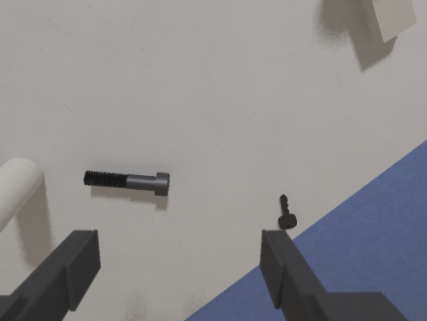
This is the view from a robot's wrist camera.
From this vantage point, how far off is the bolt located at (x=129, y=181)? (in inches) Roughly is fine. Close to 11 in.
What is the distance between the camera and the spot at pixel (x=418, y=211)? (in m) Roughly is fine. About 1.57 m from the camera.
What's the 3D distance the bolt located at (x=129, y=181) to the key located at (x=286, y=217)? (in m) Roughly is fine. Close to 0.19 m.
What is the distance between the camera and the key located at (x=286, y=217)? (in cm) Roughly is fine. Close to 33 cm.
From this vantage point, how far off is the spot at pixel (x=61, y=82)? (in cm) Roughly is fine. Estimated at 24 cm.
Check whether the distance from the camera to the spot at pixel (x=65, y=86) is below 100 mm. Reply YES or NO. NO
